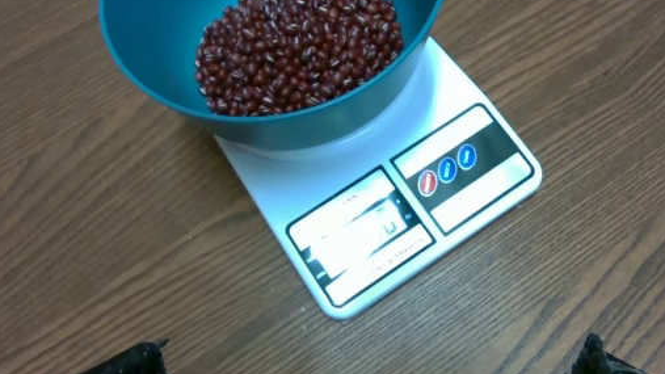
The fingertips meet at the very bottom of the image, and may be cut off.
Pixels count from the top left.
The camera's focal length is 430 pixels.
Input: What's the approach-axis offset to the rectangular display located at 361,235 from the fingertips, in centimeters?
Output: 14.4 centimeters
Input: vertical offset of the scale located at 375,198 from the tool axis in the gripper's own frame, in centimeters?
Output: down: 2.7 centimeters
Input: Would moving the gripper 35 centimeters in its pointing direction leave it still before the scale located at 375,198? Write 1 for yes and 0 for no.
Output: 0
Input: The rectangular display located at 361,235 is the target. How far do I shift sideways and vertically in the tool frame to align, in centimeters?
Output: left: 0.8 centimeters; down: 4.4 centimeters
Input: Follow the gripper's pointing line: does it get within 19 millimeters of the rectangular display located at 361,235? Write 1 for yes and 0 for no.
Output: 0
